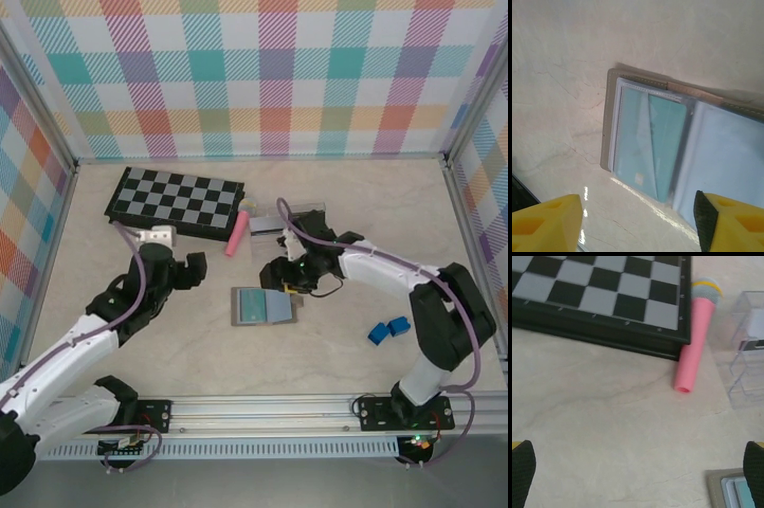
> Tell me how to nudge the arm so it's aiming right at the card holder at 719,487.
right: 8.3 cm, down: 15.0 cm
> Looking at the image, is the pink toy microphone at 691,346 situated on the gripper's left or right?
right
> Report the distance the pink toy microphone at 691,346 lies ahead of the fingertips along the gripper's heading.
about 21.6 cm
